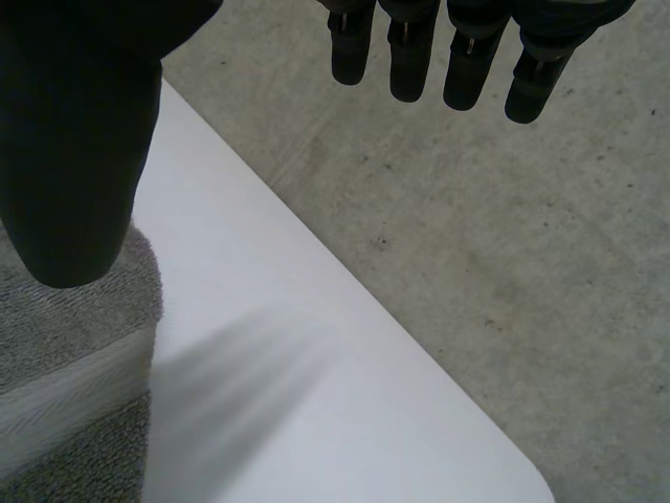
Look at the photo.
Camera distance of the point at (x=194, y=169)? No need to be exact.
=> approximately 57 cm
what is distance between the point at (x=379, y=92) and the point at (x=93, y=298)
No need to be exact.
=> approximately 50 cm
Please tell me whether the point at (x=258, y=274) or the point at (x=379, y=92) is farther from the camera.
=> the point at (x=379, y=92)
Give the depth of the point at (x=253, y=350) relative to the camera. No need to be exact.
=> approximately 38 cm
